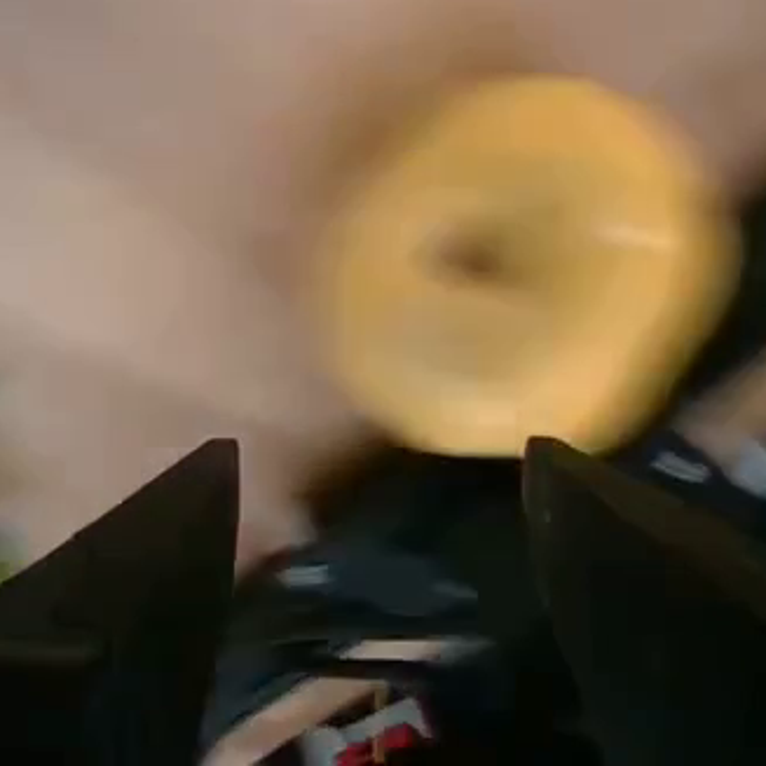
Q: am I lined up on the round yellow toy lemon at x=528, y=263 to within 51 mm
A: Yes.
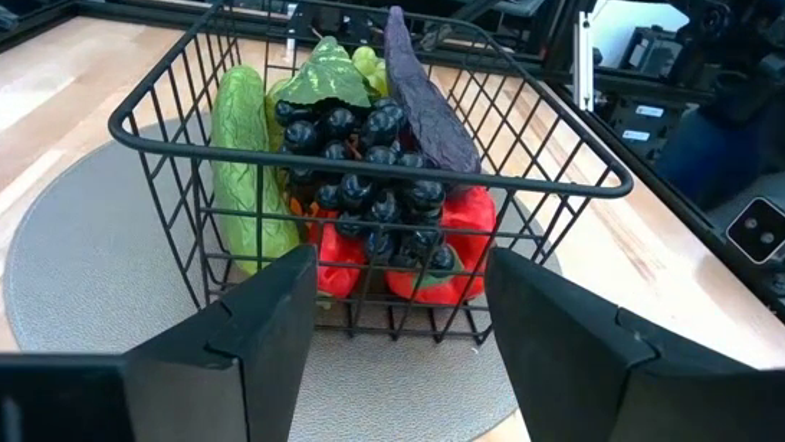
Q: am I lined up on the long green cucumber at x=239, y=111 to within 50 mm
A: No.
